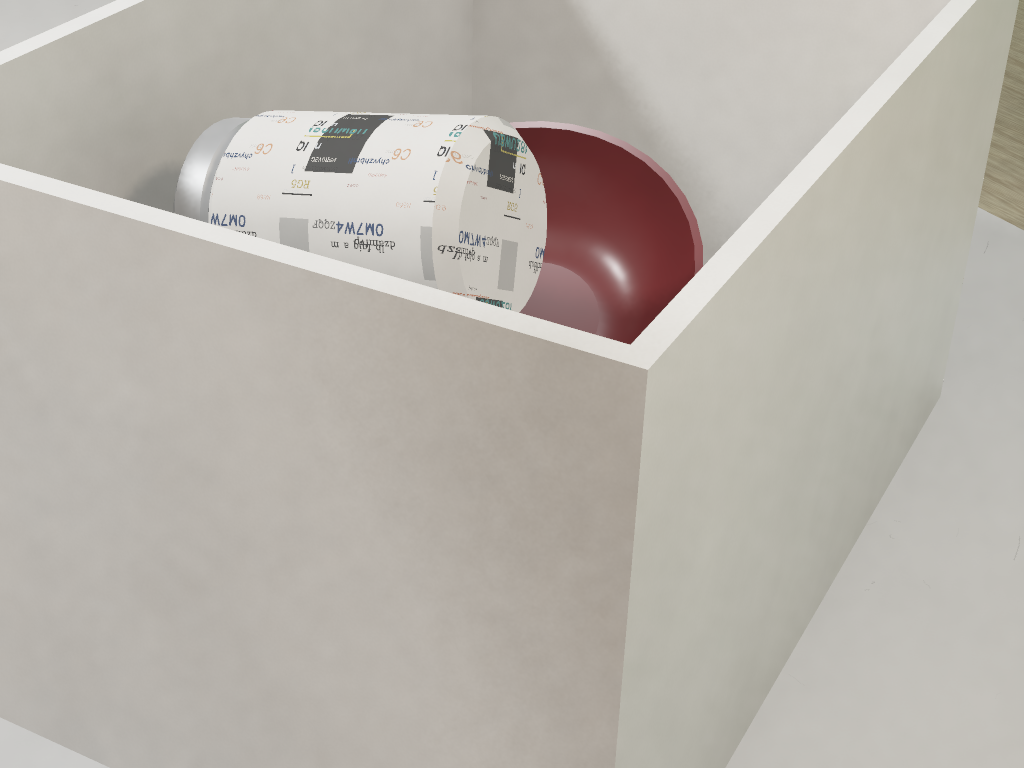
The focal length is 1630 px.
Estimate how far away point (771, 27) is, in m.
0.72
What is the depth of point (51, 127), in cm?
54.5
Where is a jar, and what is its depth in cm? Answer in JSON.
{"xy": [380, 195], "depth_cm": 51.2}
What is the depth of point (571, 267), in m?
0.63
